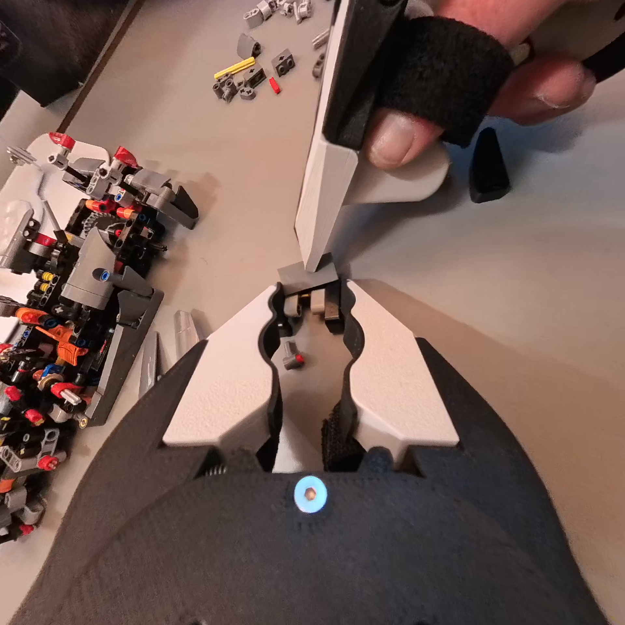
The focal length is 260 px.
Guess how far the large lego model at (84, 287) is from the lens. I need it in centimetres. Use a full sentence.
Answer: Along the camera's viewing axis, the large lego model at (84, 287) is 15.6 centimetres out.
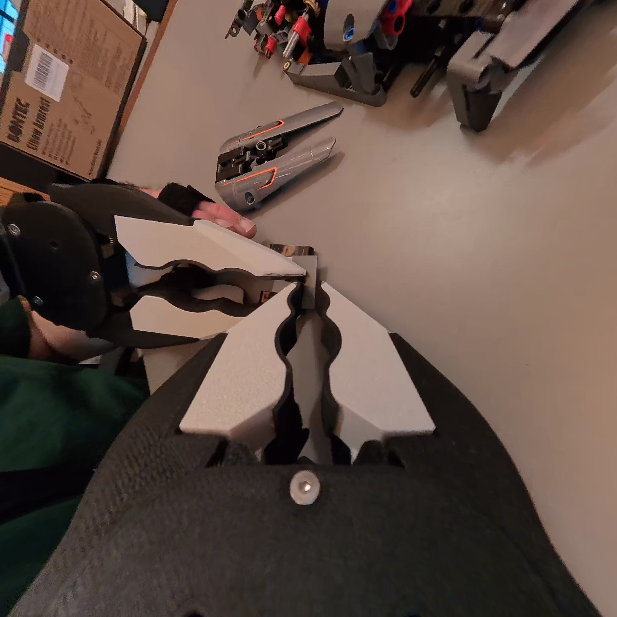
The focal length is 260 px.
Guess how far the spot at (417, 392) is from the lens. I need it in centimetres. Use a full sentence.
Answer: Along the camera's viewing axis, the spot at (417, 392) is 7.3 centimetres out.
